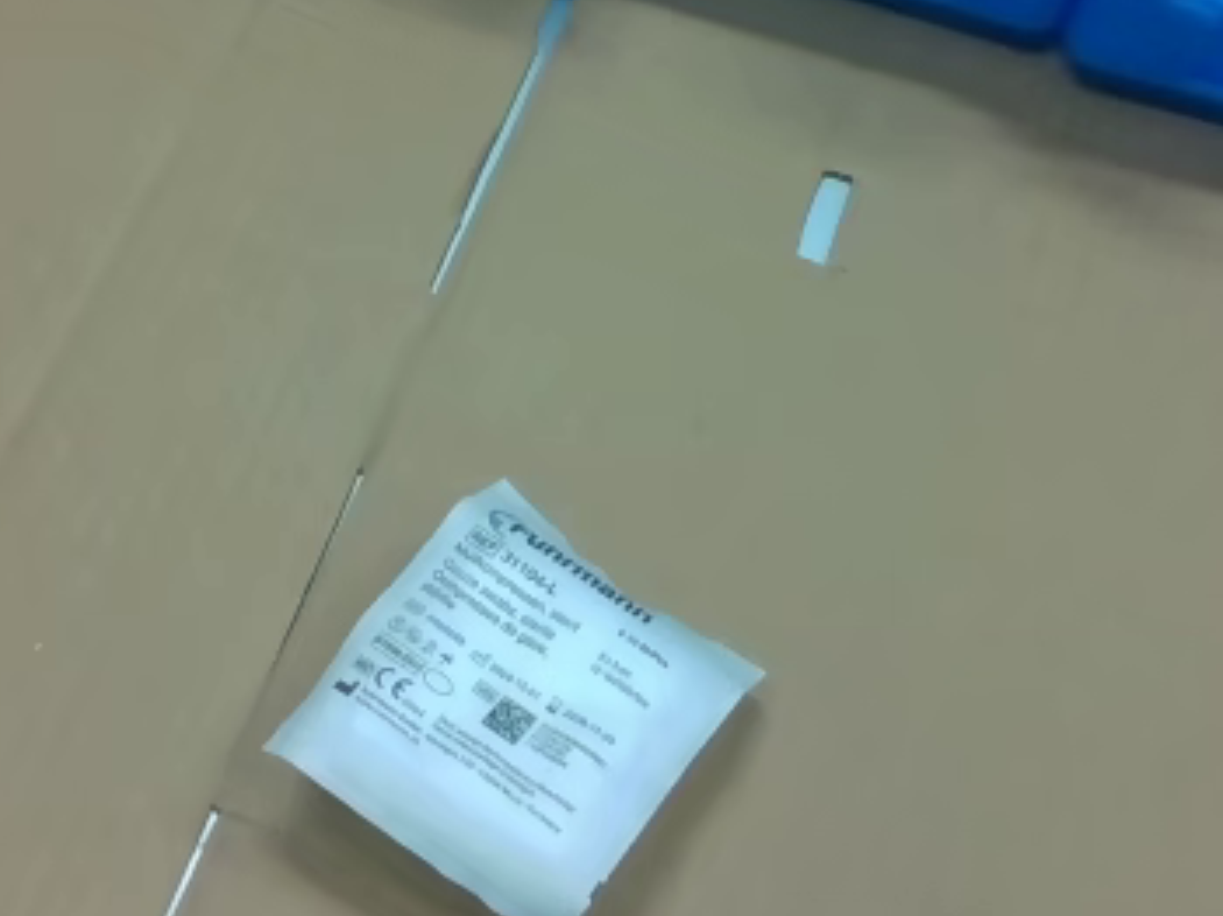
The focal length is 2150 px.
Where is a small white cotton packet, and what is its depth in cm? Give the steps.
Position in the image: (508, 714)
Endpoints: (374, 607), (652, 813)
Size in pixels = √((652 − 374)² + (813 − 607)²) = 346 px
Real size ≈ 6.8 cm
Depth = focal length × real size / size in pixels = 2150 × 6.8 / 346 = 42.3 cm
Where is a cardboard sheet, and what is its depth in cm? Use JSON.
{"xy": [1200, 592], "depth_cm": 48.4}
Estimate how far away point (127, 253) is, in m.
0.508
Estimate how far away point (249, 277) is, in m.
0.507
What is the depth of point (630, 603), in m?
0.446
